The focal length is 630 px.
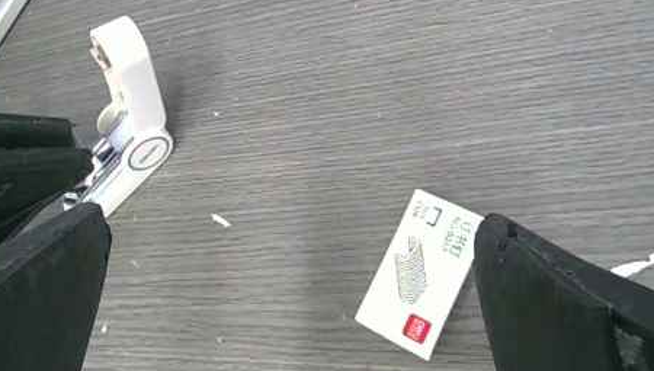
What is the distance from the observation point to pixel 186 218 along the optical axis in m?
0.287

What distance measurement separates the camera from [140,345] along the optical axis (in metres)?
0.282

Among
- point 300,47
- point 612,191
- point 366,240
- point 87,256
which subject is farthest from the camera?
point 300,47

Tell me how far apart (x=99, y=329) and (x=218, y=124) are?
0.111 m

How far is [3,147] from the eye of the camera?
248 millimetres

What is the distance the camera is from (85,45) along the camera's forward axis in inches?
12.98

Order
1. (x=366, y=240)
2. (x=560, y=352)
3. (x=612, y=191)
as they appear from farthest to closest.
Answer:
(x=366, y=240) > (x=612, y=191) > (x=560, y=352)

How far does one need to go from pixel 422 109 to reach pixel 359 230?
5.6 cm

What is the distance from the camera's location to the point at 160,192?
0.295m

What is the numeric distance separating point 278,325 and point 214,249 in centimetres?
4.5

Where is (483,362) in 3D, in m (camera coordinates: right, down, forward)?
(0.056, 0.064, 0.233)

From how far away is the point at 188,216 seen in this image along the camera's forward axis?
0.287m

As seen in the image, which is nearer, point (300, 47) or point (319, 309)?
point (319, 309)

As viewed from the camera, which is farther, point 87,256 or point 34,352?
point 87,256

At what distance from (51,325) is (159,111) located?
165mm

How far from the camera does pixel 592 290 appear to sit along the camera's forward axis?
3.81 inches

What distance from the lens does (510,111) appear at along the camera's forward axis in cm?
24.8

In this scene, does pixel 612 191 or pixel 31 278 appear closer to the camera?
pixel 31 278

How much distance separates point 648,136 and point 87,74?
26.4 cm

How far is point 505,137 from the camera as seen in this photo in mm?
247

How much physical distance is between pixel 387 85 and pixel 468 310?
0.320 ft

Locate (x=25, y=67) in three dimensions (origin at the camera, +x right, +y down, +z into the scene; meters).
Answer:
(-0.169, -0.066, 0.342)

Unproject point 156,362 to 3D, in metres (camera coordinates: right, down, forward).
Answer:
(-0.076, 0.078, 0.278)
